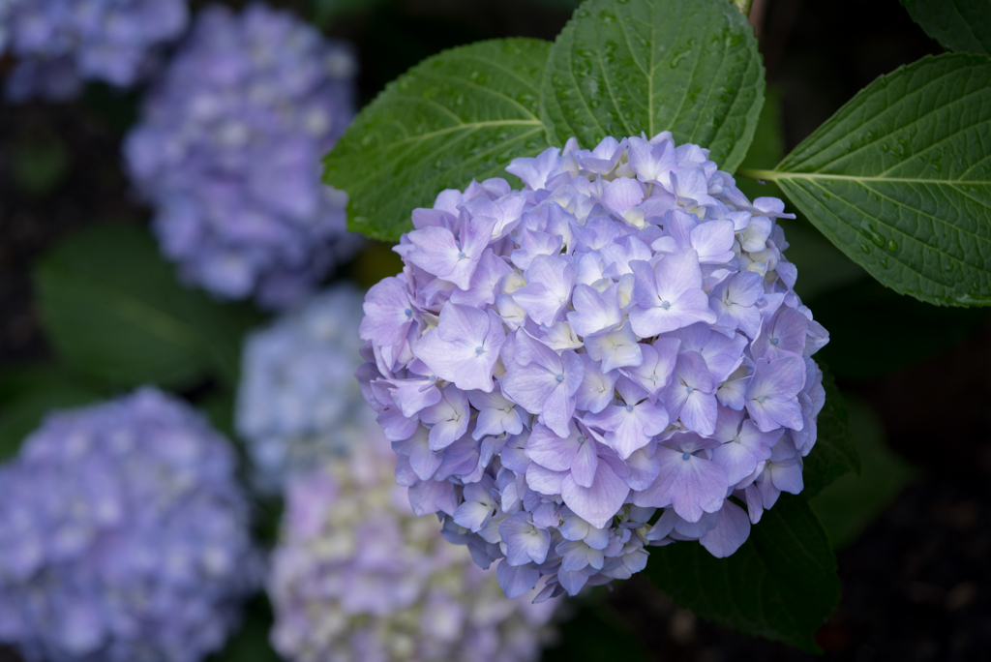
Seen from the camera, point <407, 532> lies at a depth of sixty-three centimetres.
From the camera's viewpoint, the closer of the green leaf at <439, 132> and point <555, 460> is point <555, 460>.
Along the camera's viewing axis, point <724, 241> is thirty-five centimetres out.
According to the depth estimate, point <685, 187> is thirty-six centimetres from the camera.
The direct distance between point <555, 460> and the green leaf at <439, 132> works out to fourteen centimetres.
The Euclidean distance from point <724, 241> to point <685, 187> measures two centimetres.
